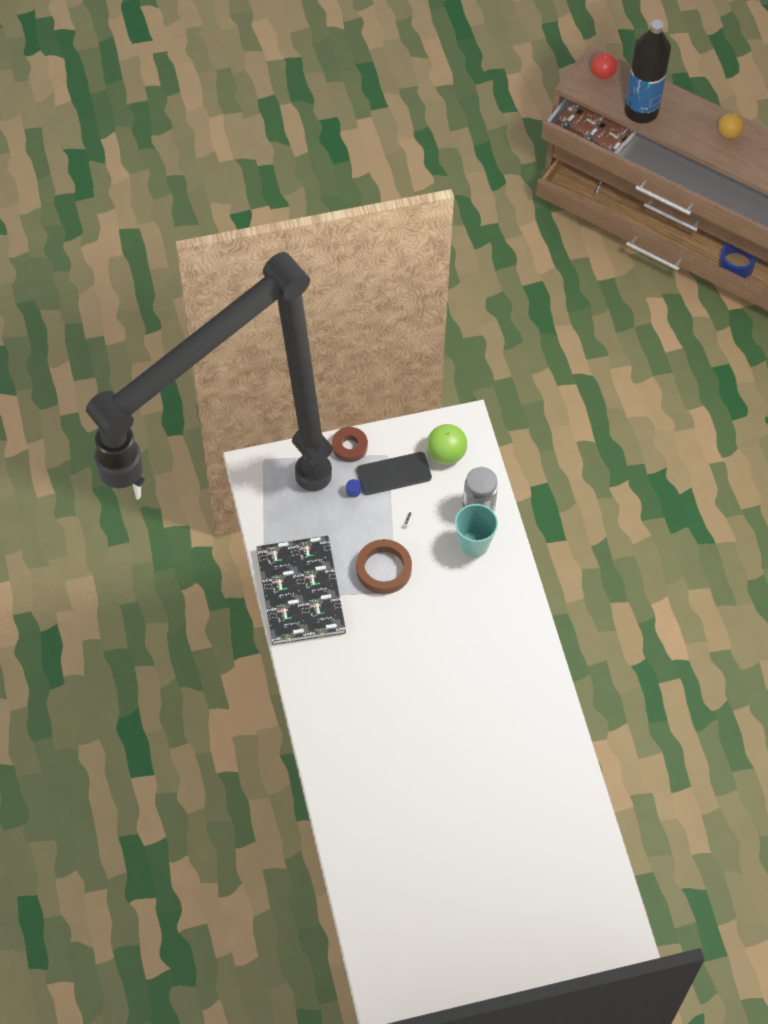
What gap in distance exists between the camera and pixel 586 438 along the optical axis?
16.674 feet

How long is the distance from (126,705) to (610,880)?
1548 millimetres

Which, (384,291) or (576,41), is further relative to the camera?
(576,41)

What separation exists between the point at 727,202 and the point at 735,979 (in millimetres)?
1916

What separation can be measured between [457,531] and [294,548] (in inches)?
12.60

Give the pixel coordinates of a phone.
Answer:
(394, 473)

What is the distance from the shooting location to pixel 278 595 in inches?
149.96

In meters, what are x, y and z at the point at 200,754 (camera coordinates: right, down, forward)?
(-0.428, 0.566, 4.652)

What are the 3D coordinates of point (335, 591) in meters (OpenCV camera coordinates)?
(-0.093, 0.152, 3.814)

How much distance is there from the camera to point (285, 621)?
378.2 centimetres

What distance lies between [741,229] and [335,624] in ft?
5.844

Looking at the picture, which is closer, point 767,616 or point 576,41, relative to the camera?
point 767,616

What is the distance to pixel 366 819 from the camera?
142.04 inches

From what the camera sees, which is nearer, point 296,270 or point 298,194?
point 296,270

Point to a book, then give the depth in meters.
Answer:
(300, 590), 3.815 meters

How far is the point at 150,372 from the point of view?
329.0 cm

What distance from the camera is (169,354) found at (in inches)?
129.85

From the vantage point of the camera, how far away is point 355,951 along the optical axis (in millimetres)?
3489

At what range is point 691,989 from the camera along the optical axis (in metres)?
4.393
